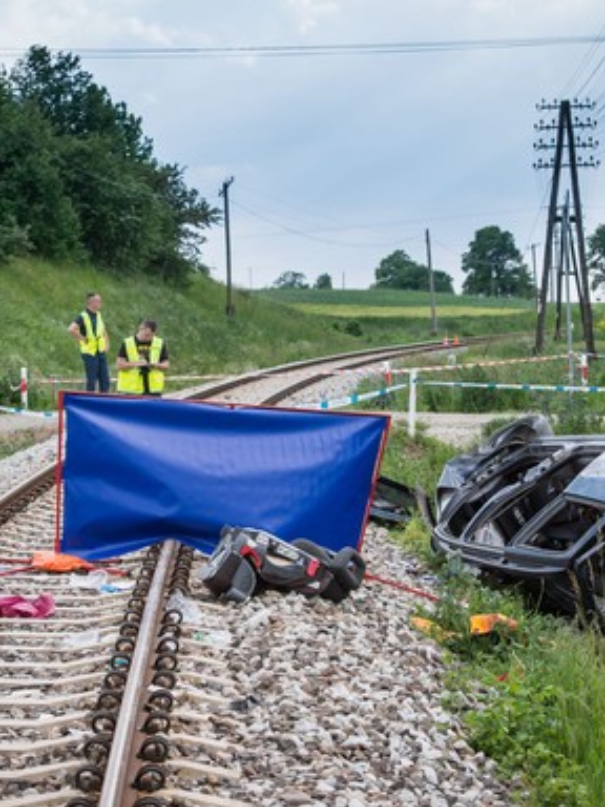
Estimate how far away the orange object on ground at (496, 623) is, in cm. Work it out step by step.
Edges: (469, 624), (518, 624)
True span ≈ 30.9 cm
Span in the image = 518 - 469 = 49 px
Focal length ≈ 1290 px
Distance from the camera = focal length × true span / span in the image = 1290 × 30.9 / 49 = 813.5 cm
